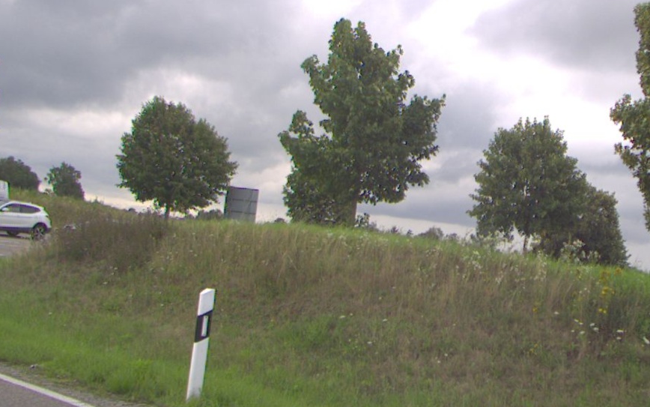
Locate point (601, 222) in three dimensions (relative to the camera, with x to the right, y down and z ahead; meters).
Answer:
(23.22, 1.41, 59.53)

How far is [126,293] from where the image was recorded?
42.2 ft

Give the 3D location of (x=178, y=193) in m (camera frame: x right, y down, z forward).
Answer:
(-11.10, -0.69, 61.16)

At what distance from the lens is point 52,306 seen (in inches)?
512

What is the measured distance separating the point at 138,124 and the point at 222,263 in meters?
53.1

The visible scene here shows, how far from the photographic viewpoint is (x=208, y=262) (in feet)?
43.0

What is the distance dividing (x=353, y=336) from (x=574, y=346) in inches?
115

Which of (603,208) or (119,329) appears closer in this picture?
(119,329)

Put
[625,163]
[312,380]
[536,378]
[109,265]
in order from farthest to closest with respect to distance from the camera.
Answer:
1. [625,163]
2. [109,265]
3. [312,380]
4. [536,378]

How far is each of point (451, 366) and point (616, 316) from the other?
78.0 inches

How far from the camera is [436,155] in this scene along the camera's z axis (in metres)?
20.7

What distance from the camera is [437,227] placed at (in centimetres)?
1101

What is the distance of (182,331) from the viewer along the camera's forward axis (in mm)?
10968

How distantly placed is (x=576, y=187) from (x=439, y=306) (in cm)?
3364

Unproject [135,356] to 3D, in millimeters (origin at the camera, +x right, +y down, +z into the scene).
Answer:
(-2378, 1896, 9945)

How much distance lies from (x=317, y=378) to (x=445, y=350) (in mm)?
1549

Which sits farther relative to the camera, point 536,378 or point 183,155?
point 183,155

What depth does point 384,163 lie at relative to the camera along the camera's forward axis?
62.3 ft

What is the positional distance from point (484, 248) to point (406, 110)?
1108 cm

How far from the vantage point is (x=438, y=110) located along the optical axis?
2099cm

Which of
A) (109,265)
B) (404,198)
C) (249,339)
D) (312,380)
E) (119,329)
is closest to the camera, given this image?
(312,380)

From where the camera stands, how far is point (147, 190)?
6314cm

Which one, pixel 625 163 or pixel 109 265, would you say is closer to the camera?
pixel 109 265
